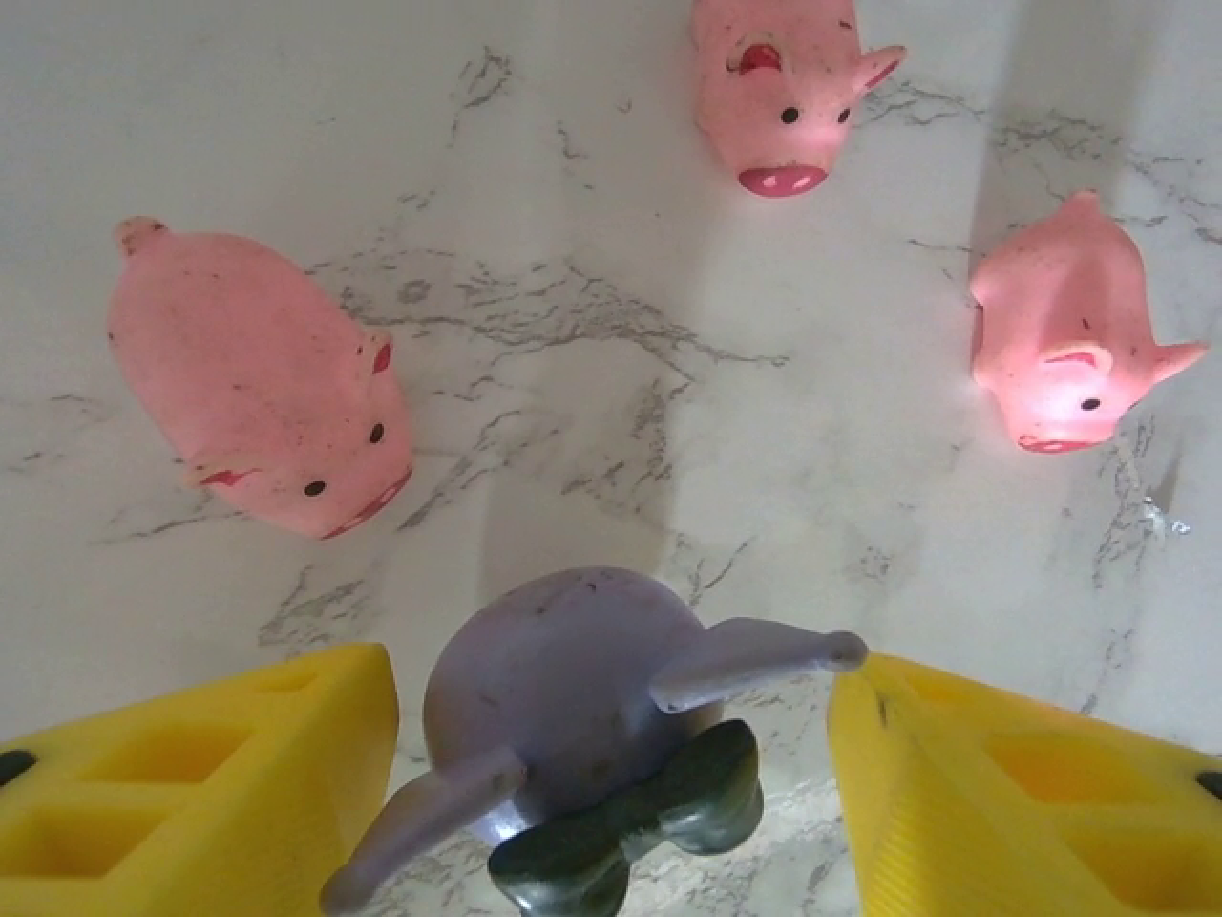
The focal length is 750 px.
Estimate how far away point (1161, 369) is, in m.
0.140
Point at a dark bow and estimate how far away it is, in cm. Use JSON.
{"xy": [566, 868], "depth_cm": 7.2}
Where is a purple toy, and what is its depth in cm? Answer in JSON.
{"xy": [583, 682], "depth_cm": 8.0}
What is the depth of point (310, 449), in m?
0.100
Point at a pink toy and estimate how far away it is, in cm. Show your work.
Position in the image: (264, 386)
Edges: (183, 460), (314, 283)
Apparent size = √((314 − 183)² + (460 − 283)²) = 220 px
Actual size ≈ 3.0 cm
Depth = focal length × actual size ÷ apparent size = 750 × 3.0 ÷ 220 = 10.2 cm
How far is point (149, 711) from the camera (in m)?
0.072
